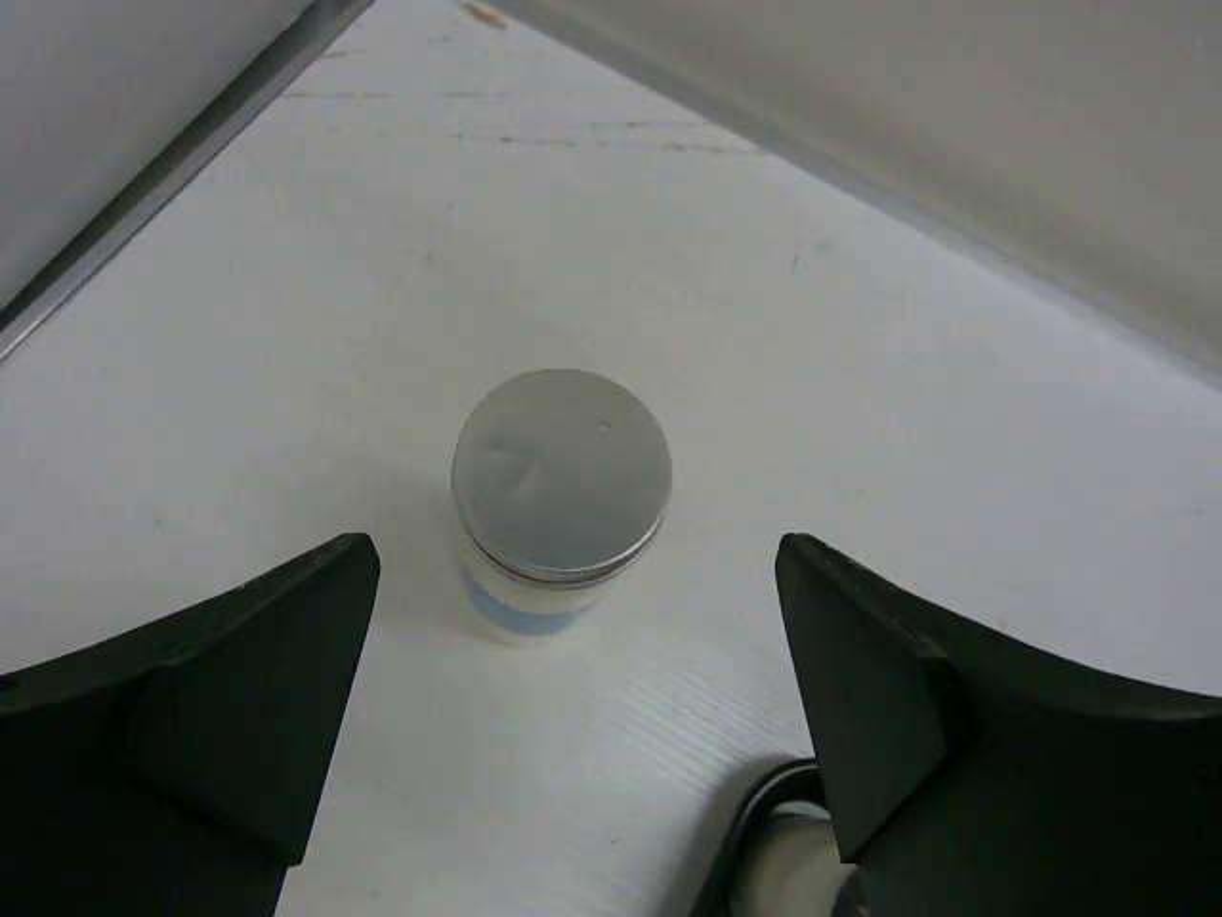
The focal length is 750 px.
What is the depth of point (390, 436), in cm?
34.6
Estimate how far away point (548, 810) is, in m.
0.301
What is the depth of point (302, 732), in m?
0.115
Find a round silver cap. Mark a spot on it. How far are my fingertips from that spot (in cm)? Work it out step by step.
Where the fingertips would meet: pixel (573, 552), depth ≈ 14.9 cm
Round silver cap: pixel (562, 459), depth ≈ 19.4 cm
Ahead = object depth - fingertip depth = 19.4 - 14.9 = 4.5 cm
Right of the fingertips ≈ -0.4 cm
Down from the fingertips ≈ -1.9 cm
Total distance = √(ahead² + right² + down²) = √(4.5² + (-0.4)² + (-1.9)²) = 4.9 cm
